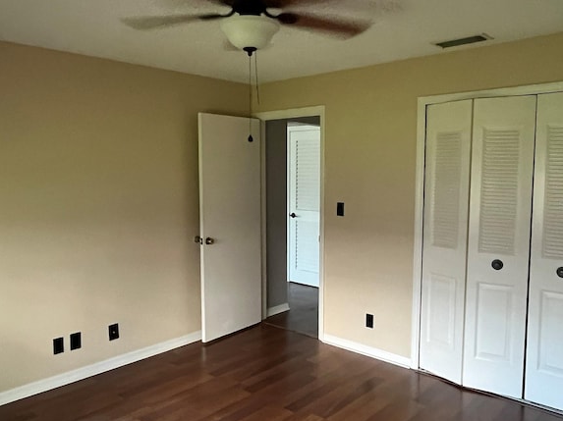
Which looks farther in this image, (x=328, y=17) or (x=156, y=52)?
(x=156, y=52)

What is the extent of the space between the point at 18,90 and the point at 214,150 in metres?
1.48

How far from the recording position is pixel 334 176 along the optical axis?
150 inches

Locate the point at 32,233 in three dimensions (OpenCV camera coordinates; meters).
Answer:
(-1.60, 0.15, 3.00)

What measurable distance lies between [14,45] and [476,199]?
3068mm

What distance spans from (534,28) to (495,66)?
37 centimetres

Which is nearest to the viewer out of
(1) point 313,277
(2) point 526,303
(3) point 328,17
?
(3) point 328,17

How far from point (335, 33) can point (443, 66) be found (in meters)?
0.94

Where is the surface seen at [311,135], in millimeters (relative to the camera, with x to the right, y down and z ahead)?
(376, -922, 5730)

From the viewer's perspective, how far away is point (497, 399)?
118 inches

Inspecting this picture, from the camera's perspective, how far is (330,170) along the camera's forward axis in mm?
3822

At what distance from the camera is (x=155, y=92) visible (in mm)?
3614

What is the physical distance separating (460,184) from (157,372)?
8.27ft

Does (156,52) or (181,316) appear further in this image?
(181,316)

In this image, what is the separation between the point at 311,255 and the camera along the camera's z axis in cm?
589

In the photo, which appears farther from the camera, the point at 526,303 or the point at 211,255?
the point at 211,255

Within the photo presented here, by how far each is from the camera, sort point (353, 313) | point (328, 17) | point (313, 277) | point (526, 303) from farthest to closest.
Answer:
point (313, 277) > point (353, 313) > point (526, 303) > point (328, 17)

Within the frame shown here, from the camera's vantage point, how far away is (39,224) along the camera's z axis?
3031 mm

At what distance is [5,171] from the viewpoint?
9.37ft

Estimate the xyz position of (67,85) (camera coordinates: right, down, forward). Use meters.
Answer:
(-1.44, -0.84, 3.12)

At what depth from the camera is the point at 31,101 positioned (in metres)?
2.95

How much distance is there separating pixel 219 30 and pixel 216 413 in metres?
2.28

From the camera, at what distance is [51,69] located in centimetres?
303
